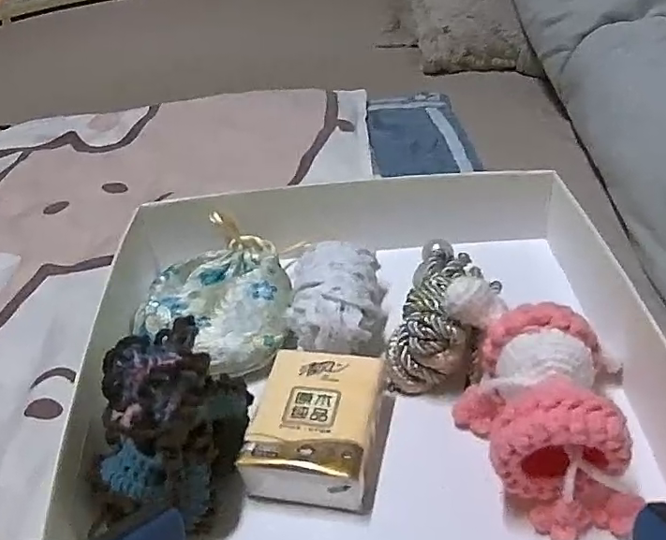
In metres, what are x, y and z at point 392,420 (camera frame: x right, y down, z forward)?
(0.028, 0.073, 0.332)

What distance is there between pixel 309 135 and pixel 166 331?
0.31 meters

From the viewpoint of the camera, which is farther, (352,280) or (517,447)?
(352,280)

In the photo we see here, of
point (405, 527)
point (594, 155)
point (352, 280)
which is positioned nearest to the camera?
point (405, 527)

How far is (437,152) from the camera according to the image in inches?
21.70

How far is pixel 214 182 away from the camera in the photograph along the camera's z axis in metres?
0.55

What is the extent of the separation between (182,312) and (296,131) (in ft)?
0.84

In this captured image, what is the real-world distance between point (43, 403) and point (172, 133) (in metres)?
0.32

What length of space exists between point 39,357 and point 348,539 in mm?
232

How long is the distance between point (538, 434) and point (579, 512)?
0.143ft

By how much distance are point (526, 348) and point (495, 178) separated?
0.16 metres

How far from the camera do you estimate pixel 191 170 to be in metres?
0.57

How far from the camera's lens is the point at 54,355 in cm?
40.0

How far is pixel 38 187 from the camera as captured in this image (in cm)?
57.4

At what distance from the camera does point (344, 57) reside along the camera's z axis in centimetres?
81.2

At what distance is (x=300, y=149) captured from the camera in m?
0.56

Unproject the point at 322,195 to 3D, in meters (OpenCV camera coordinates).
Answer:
(-0.007, -0.047, 0.436)

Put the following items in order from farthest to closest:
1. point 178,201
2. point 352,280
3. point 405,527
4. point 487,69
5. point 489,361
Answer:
point 487,69 → point 178,201 → point 352,280 → point 489,361 → point 405,527

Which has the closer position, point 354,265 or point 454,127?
point 354,265

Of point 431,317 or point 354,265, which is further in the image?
point 354,265

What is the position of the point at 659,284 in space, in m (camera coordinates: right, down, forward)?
(0.213, 0.006, 0.420)

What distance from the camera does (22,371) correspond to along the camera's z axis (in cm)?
39.2

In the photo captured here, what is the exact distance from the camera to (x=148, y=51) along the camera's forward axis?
0.87m
